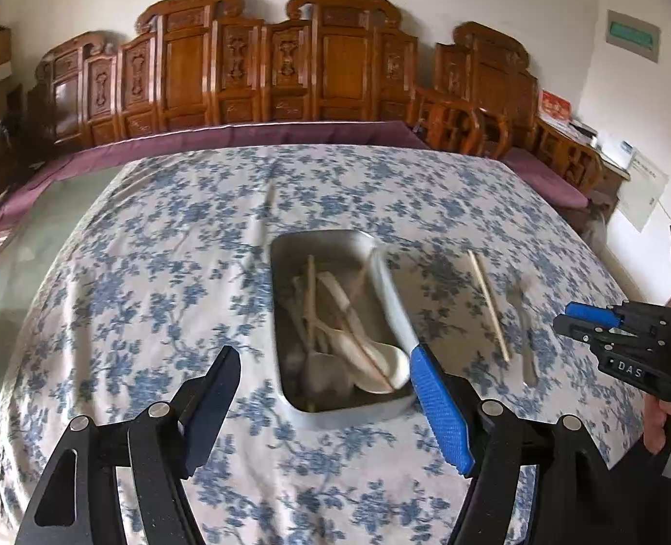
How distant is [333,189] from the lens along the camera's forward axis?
51.8 cm

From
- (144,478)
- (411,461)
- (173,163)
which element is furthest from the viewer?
(173,163)

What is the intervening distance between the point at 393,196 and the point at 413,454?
1.387 ft

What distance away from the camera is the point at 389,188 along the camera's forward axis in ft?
1.779

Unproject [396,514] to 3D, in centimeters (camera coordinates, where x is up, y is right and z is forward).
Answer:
(-19.6, 5.1, 18.0)

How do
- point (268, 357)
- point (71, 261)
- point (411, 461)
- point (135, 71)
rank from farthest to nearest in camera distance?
point (135, 71) → point (71, 261) → point (268, 357) → point (411, 461)

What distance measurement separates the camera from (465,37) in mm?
1024

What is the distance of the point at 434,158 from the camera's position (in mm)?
695

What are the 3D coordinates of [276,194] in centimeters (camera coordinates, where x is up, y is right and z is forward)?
(13.3, -10.0, 49.1)

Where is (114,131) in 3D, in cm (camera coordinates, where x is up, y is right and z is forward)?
(66.9, -103.5, 100.1)

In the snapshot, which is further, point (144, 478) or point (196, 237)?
point (196, 237)

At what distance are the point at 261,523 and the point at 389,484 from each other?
4.34 inches

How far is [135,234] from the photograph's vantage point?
15.47 inches

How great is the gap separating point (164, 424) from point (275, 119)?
1318mm

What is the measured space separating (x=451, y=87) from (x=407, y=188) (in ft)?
3.476

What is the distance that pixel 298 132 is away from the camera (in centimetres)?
102.8

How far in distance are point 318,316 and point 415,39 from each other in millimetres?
1389

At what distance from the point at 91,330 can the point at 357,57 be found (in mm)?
1340

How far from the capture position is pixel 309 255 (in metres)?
0.353

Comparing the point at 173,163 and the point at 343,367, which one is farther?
the point at 173,163

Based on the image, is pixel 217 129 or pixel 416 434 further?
pixel 217 129

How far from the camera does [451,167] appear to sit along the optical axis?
668 mm

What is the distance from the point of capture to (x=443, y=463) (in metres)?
0.214
